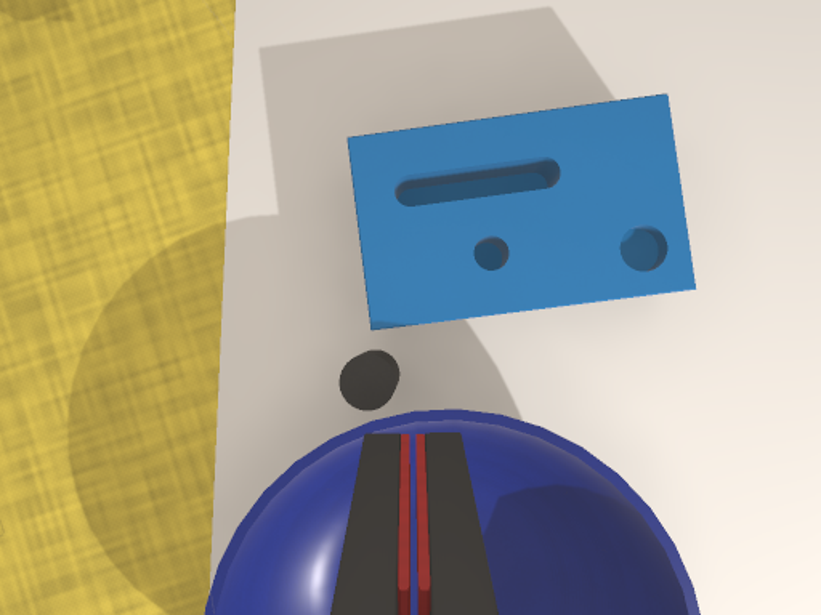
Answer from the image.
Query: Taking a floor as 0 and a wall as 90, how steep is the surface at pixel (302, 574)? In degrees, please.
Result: 42
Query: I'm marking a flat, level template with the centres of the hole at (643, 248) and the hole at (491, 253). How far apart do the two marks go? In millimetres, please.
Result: 45
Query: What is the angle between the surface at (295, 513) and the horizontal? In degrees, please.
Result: 55
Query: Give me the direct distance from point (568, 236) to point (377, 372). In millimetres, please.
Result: 71
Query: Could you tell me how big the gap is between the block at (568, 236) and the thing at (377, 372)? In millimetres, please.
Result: 7
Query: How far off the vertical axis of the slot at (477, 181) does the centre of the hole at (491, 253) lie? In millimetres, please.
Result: 22
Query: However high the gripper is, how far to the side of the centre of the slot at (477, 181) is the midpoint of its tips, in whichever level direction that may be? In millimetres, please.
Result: 70
